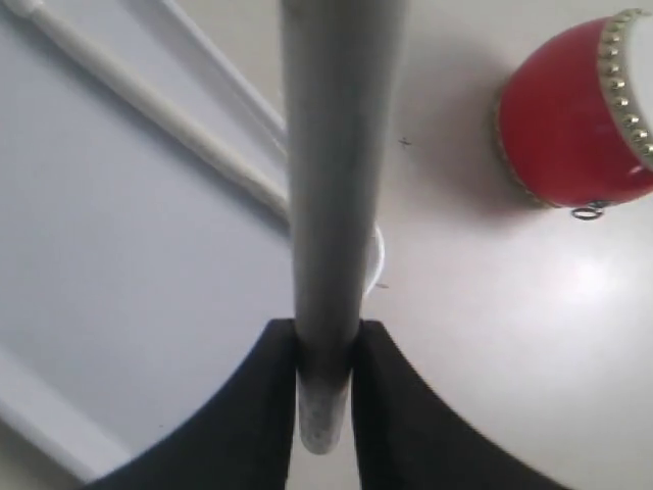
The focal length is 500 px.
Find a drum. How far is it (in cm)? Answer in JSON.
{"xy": [582, 113], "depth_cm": 32.5}
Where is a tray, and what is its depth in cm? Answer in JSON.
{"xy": [123, 307], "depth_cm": 24.3}
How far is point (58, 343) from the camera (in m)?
0.227
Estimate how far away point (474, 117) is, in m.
0.401
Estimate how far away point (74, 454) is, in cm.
22.0
